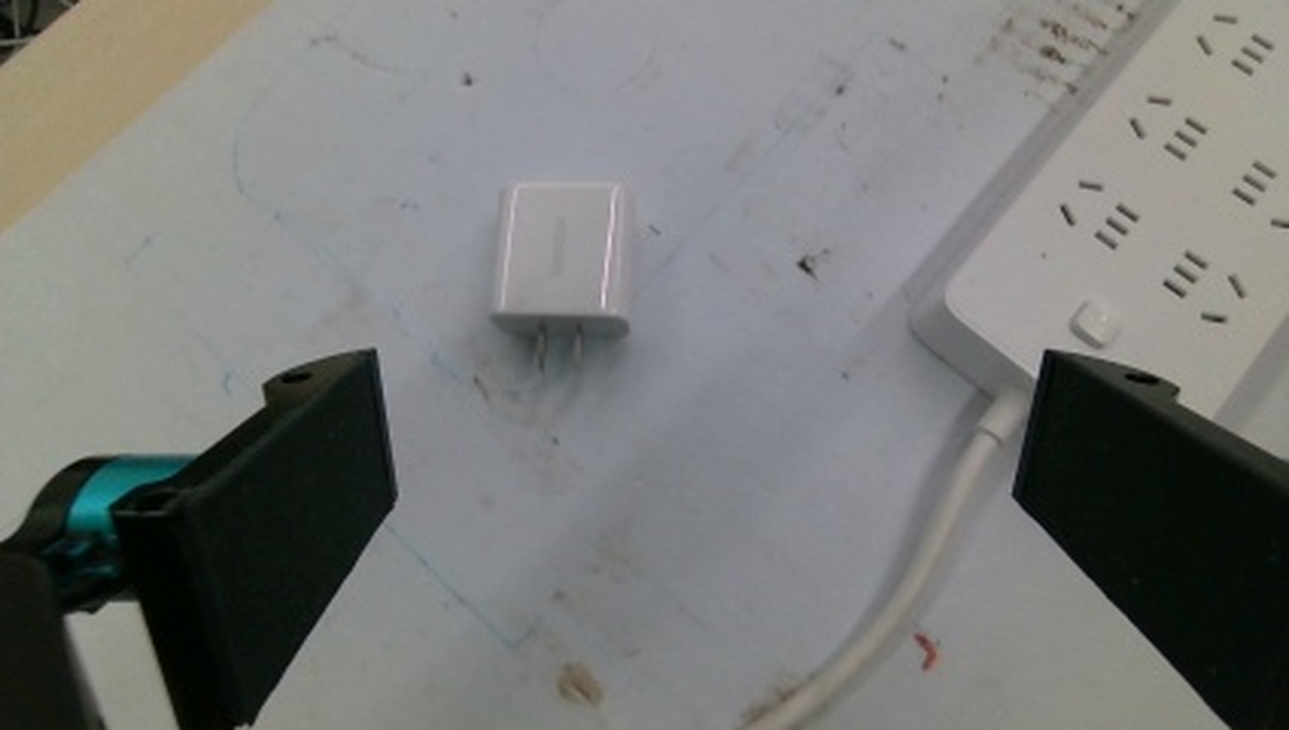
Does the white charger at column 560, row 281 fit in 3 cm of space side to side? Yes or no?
No

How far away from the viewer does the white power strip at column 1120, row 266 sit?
About 21.1 cm from the camera.

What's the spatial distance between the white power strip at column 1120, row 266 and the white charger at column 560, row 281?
18.2 cm

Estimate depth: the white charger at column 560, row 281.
Depth: 22.3 cm.

